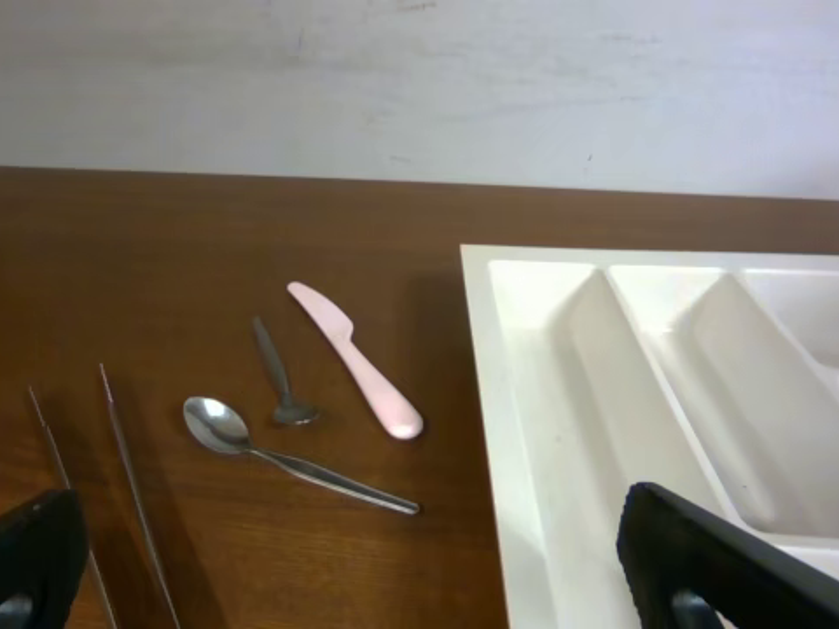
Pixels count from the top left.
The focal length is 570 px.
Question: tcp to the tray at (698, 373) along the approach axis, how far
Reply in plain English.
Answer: 9.4 inches in the pointing direction.

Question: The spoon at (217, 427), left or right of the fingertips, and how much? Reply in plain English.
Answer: I'd say 3.2 inches to the left.

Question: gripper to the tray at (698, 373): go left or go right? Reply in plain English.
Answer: Easy: right.

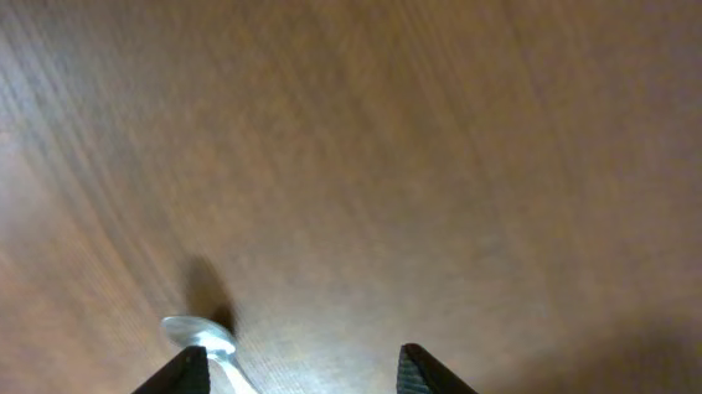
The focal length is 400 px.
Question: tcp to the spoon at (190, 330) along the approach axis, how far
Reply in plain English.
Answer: 3.3 inches in the pointing direction.

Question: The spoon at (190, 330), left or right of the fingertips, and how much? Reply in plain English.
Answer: I'd say 2.2 inches to the left.

